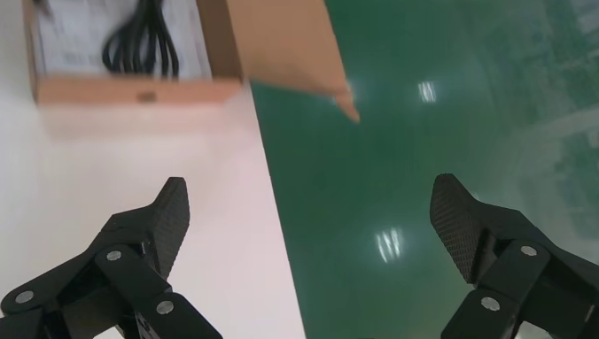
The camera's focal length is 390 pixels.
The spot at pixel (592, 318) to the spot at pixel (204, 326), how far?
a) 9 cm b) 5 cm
a) 9 cm
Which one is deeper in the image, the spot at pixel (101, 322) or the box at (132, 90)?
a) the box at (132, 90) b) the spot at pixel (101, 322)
a) the box at (132, 90)
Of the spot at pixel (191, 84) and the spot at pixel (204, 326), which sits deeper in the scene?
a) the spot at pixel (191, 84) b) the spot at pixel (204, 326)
a) the spot at pixel (191, 84)
